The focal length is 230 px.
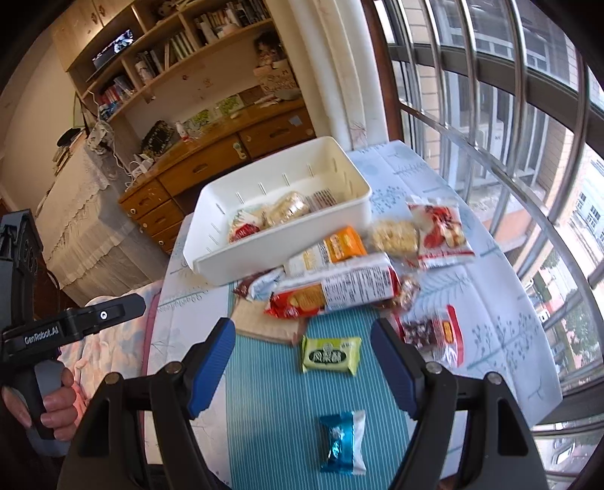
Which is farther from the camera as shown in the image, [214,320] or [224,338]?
[214,320]

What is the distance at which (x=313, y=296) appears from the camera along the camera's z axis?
10.64 inches

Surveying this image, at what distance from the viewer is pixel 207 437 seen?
238 mm

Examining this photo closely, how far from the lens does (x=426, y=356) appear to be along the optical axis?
0.22 meters

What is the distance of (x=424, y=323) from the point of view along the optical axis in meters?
0.24

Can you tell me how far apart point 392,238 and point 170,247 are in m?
1.43

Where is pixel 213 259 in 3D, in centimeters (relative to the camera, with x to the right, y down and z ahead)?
(-13.6, 0.0, 33.6)

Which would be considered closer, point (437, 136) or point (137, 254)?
point (437, 136)

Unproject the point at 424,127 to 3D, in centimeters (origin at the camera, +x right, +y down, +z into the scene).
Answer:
(34.9, -37.9, 51.5)

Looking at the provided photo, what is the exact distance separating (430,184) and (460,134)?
0.516ft

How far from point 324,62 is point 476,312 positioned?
20.87 inches

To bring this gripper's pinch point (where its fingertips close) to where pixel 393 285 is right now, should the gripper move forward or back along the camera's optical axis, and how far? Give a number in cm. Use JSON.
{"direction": "forward", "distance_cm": 12.2}

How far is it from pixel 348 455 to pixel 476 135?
557 millimetres

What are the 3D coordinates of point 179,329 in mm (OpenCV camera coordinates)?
(-231, 132, 374)

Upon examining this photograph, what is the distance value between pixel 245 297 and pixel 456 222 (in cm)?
33.3

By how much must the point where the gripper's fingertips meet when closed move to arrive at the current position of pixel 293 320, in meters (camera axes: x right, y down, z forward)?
(-0.014, 0.046, 0.175)

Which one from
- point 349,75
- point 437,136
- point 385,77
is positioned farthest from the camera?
point 437,136

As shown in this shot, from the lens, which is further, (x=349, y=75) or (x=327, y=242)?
(x=349, y=75)

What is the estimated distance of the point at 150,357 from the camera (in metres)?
0.35

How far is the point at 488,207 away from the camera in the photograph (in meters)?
1.02

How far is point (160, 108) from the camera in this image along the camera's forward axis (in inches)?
42.24

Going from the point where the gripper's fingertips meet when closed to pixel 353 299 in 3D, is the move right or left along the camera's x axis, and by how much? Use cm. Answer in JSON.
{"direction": "right", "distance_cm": 5.8}

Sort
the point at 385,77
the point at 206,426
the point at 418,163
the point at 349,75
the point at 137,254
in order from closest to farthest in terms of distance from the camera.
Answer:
the point at 206,426, the point at 349,75, the point at 418,163, the point at 385,77, the point at 137,254

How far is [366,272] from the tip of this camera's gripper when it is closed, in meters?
0.15

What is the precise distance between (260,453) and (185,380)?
0.25 meters

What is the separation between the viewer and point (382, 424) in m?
0.20

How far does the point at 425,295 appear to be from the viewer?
0.906 ft
